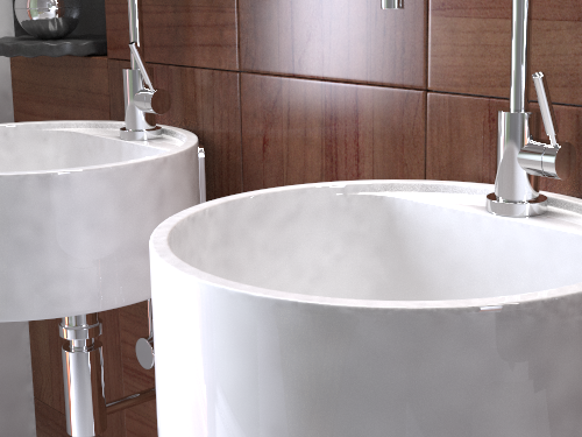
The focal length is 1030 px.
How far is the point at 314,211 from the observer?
104cm

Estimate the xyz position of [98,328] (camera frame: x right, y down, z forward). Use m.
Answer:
(-0.26, 0.15, 1.40)

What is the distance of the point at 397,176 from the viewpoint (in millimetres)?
1139

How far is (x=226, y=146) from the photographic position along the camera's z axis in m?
1.36

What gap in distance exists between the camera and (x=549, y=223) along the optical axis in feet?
3.00

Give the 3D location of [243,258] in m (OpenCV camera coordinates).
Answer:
(-0.05, 0.04, 1.00)

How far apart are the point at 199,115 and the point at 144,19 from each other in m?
0.17

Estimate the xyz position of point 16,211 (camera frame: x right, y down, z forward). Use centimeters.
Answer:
(-30, -1, 113)

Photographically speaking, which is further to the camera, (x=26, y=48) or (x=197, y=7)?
(x=26, y=48)

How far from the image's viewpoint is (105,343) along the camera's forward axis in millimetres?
1693

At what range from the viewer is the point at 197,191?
1318 millimetres

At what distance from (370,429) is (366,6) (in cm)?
58

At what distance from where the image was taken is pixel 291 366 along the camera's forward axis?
27.2 inches

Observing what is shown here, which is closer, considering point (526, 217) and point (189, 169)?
point (526, 217)

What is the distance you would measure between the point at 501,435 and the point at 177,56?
0.87 meters

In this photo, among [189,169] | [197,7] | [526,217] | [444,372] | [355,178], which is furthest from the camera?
[197,7]

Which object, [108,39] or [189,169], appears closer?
[189,169]

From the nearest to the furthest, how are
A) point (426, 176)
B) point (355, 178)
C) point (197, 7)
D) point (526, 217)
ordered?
point (526, 217) → point (426, 176) → point (355, 178) → point (197, 7)

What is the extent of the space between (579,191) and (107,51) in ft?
2.71

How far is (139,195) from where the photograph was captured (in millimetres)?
1194

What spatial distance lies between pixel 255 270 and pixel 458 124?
259mm

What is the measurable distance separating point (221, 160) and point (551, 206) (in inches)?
21.0

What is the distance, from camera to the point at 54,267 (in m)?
1.16
